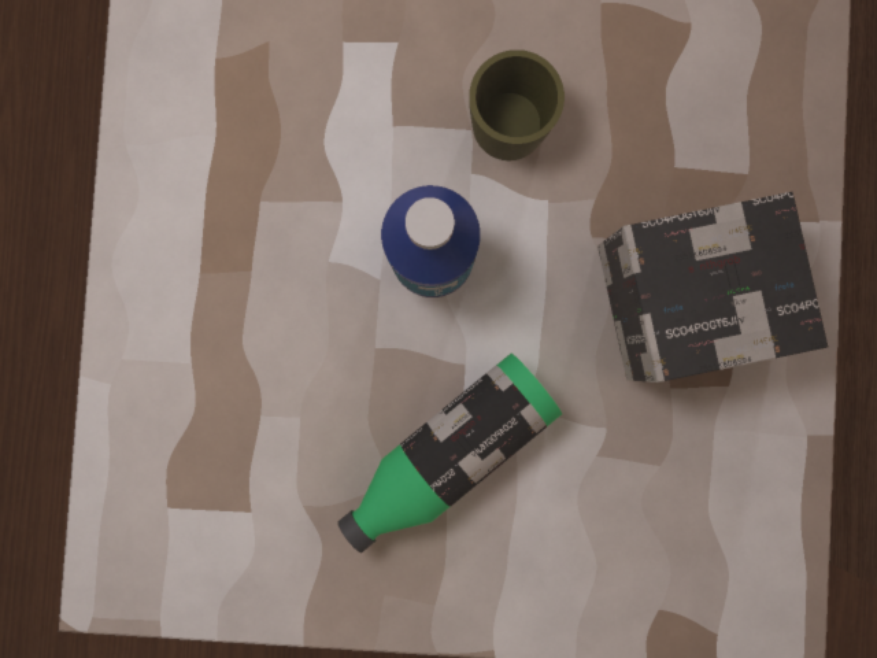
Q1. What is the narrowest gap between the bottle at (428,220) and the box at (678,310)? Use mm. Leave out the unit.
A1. 100

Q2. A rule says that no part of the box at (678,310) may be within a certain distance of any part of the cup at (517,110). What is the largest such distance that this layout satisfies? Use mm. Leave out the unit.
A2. 87

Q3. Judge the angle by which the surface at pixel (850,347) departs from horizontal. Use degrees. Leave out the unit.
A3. 90

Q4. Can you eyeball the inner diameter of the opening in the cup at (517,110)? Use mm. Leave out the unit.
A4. 60

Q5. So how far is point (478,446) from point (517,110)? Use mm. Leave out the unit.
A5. 274

